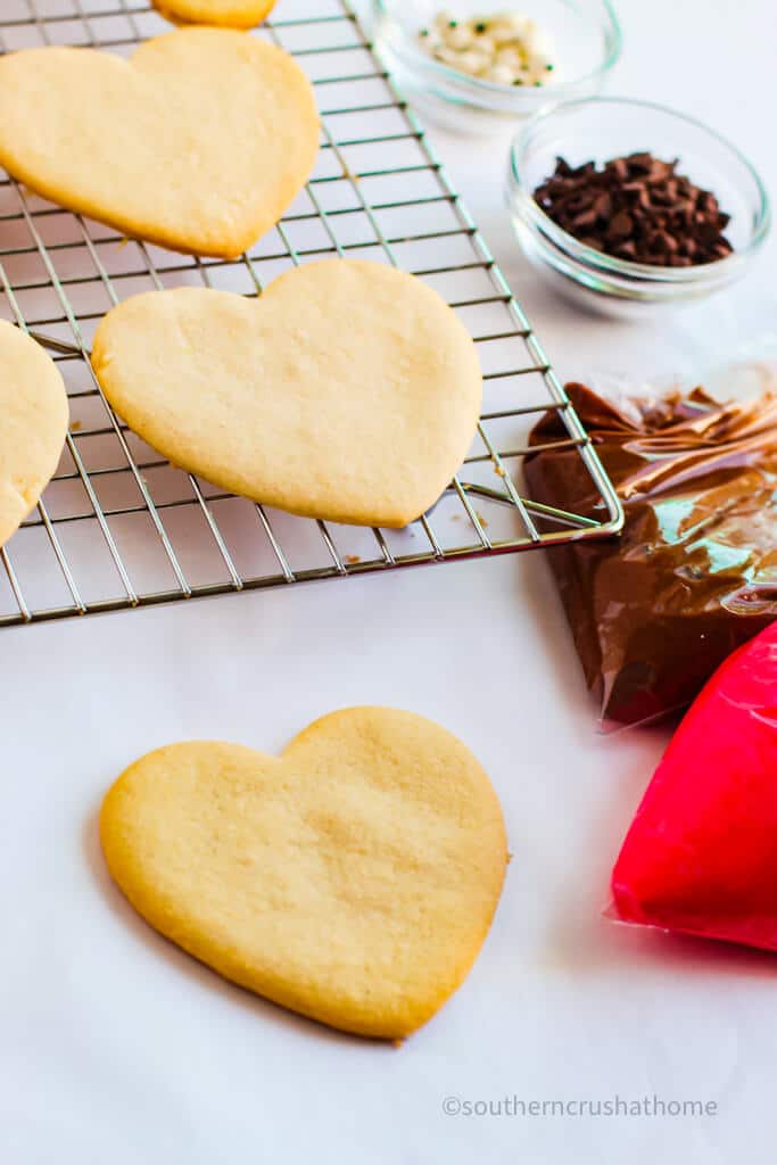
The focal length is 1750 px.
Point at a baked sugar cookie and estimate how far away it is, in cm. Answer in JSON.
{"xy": [317, 865], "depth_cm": 36.8}
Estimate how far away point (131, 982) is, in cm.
35.8
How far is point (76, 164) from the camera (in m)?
0.442
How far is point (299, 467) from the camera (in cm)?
39.9
